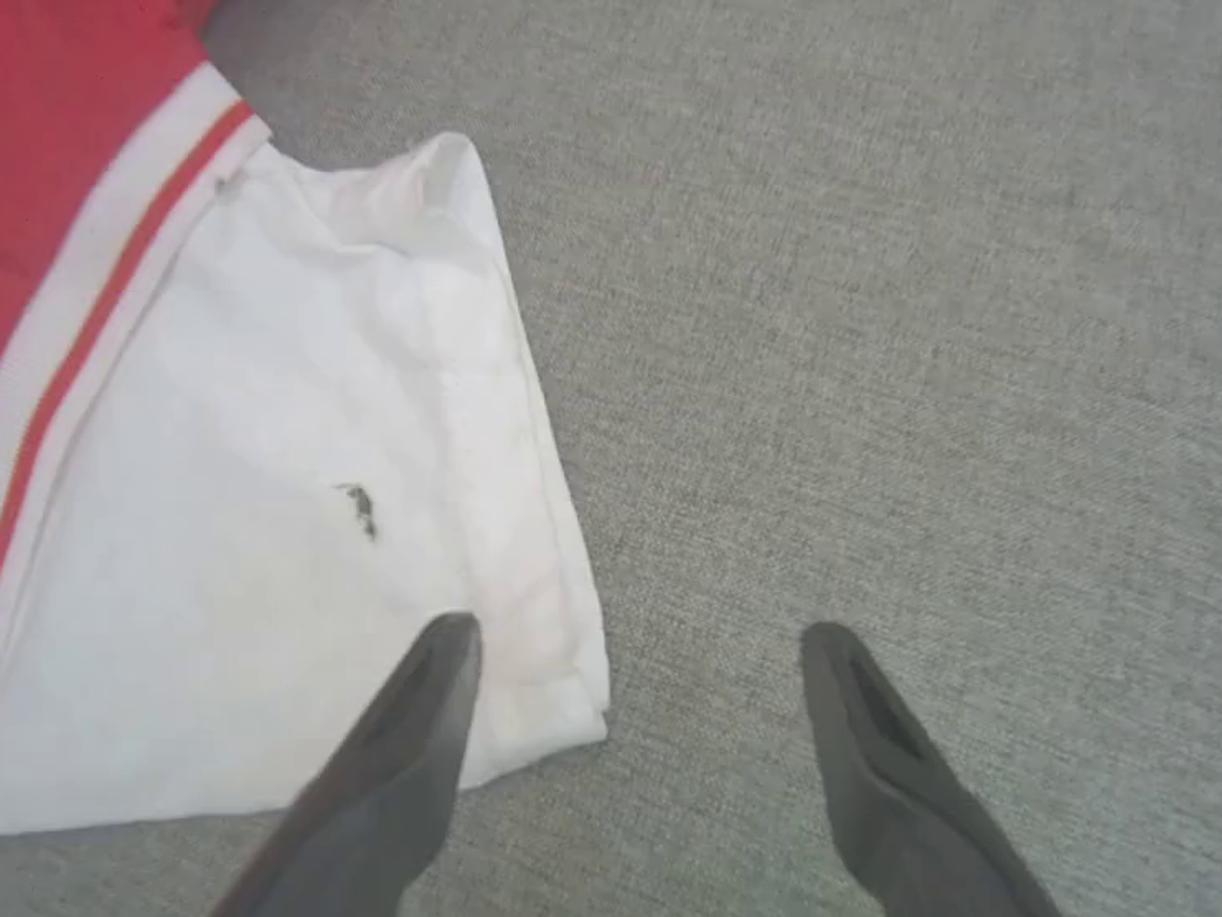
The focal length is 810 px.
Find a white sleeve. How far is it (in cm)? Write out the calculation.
Position in the image: (248, 470)
Edge pixels: (207, 209), (268, 810)
Size in the image = √((268 − 207)² + (810 − 209)²) = 604 px
Actual size ≈ 11.5 cm
Distance = focal length × actual size ÷ size in the image = 810 × 11.5 ÷ 604 = 15.4 cm
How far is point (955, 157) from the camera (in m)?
0.165
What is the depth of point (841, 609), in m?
0.139
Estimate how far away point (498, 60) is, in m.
0.180
